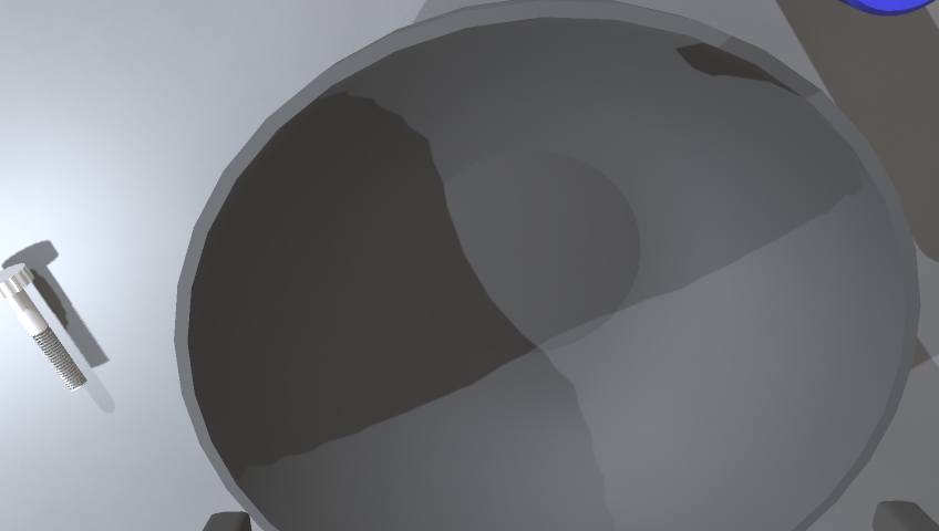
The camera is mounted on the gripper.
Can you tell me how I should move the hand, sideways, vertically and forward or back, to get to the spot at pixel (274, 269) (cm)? 6.6 cm to the left, 0.6 cm up, 8.9 cm forward
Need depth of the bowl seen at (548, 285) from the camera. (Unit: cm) 25.1 cm
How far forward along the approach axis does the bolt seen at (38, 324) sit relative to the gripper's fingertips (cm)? 11.1 cm
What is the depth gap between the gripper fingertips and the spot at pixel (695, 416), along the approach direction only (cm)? 9.4 cm
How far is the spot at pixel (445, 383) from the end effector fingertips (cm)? 12.1 cm
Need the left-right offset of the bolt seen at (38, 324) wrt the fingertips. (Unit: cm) 14.3 cm to the left
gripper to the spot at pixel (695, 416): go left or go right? right
